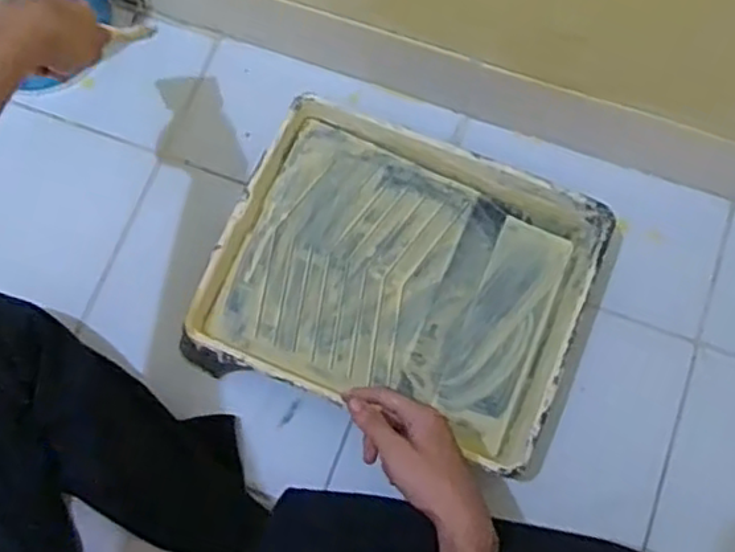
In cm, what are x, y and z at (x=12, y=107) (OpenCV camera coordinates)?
(-37.2, -17.6, 79.7)

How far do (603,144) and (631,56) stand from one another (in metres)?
0.158

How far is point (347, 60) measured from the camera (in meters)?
0.867

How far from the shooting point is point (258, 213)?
2.542ft

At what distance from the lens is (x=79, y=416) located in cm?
68.4

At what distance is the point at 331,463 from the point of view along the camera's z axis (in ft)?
2.440

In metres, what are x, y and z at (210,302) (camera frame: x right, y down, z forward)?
(-0.153, 0.026, 0.745)

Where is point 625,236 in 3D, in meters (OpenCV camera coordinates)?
(0.269, -0.041, 0.829)

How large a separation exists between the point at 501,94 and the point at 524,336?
0.856ft

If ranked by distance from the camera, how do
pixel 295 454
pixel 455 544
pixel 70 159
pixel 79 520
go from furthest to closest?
pixel 70 159, pixel 295 454, pixel 79 520, pixel 455 544

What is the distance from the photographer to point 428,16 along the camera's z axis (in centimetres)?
72.3

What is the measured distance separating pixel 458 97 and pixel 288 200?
0.223 m

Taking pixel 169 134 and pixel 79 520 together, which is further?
pixel 169 134

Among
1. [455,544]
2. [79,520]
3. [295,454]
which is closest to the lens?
[455,544]

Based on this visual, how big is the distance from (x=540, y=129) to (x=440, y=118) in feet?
0.352

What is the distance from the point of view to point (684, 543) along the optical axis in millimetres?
731

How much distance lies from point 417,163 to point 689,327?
0.320 m

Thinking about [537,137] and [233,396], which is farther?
[537,137]

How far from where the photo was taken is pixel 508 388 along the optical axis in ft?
2.524

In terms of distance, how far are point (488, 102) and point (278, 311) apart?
325mm

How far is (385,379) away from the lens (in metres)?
0.744

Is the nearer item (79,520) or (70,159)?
(79,520)

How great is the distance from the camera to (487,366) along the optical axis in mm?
778
